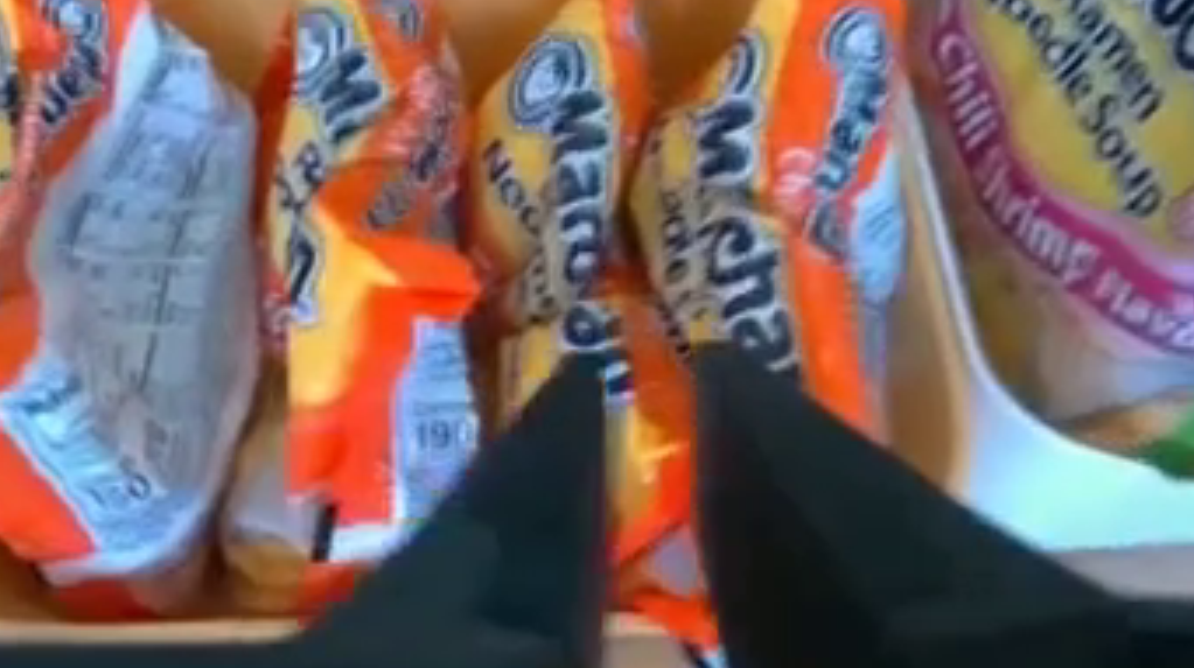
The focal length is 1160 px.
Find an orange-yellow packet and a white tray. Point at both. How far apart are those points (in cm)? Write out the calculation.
Orange-yellow packet: pixel (768, 190), depth: about 19.4 cm
White tray: pixel (1062, 491), depth: about 21.3 cm
Offset in the image plane: about 8.1 cm
Depth offset = 21.3 - 19.4 = 1.9 cm
Distance = sqrt(offset in the image plane^2 + depth offset^2) = sqrt(8.1^2 + 1.9^2) = 8.3 cm
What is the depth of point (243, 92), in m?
0.264
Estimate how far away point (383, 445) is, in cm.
20.7
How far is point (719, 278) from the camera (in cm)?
19.4
